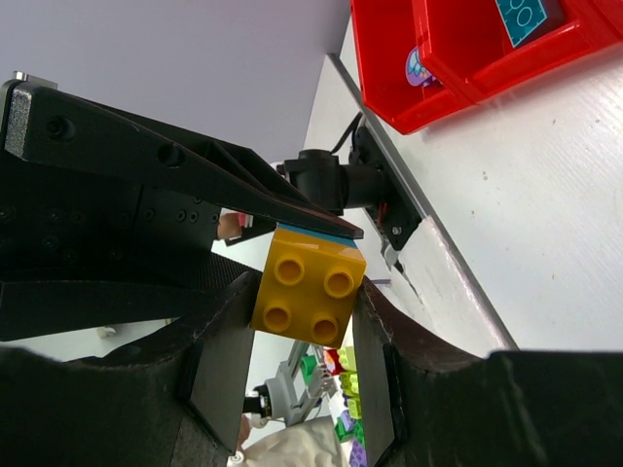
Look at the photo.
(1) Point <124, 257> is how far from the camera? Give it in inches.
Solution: approx. 6.2 in
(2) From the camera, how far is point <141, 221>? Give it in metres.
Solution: approx. 0.159 m
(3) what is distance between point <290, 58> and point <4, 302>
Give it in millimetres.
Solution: approx. 668 mm
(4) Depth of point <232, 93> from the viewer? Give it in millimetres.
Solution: approx. 710 mm
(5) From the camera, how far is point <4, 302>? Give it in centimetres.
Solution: approx. 11.4 cm
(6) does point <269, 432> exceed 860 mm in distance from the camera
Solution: yes
